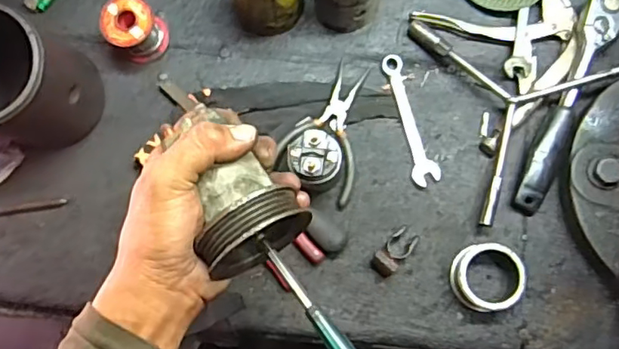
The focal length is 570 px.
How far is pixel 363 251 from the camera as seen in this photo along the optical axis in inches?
22.33

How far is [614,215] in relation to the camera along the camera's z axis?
533 mm

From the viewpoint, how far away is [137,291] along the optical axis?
32.7 centimetres

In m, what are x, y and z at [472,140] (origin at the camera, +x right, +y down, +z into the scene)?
(0.168, -0.035, 0.585)

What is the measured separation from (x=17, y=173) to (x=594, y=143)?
592 mm

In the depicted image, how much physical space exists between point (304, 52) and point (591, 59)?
29.4 centimetres

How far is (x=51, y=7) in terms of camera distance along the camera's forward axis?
62.6cm

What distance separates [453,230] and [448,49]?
18.7 cm

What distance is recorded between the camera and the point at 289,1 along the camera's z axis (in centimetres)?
56.6

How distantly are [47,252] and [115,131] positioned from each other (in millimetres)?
142

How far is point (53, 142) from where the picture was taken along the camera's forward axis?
1.958ft

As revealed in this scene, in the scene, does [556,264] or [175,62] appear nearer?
[556,264]

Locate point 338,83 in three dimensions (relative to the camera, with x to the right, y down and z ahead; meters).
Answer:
(0.030, -0.095, 0.593)

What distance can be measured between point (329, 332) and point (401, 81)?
33.6 centimetres

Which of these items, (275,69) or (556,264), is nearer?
(556,264)

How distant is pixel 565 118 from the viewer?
566 mm

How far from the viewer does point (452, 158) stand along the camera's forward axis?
1.913ft

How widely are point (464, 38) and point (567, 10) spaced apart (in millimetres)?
112

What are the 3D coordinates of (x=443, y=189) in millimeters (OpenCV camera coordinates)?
(136, 16, 578)

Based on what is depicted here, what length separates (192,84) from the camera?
609 mm
